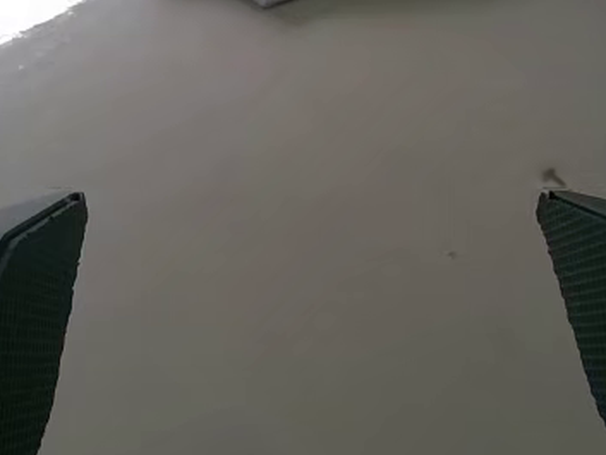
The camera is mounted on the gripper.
- How far back from the lens is the spot at pixel (187, 160)?
- 21.6 centimetres
- What's farther from the viewpoint: the spot at pixel (421, 103) or the spot at pixel (254, 200)?
- the spot at pixel (421, 103)
- Depth of the spot at pixel (138, 71) from the viewer?
- 24.5 centimetres
- When you look at this photo, can you tell me which of the two, the spot at pixel (38, 69) or the spot at pixel (79, 229), is positioned farther away from the camera that took it?
- the spot at pixel (38, 69)
- does the spot at pixel (414, 224) exceed 40 centimetres in distance from the camera
(yes/no)
- no
- Now find how far the spot at pixel (421, 103) is from the spot at pixel (414, 224).
- 5.8 centimetres
